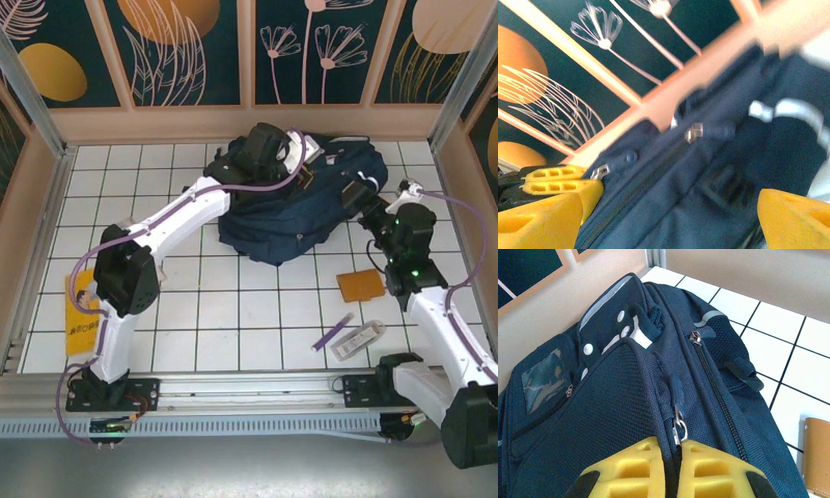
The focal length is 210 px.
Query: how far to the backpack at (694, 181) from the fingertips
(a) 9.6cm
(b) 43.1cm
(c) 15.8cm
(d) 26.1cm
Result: a
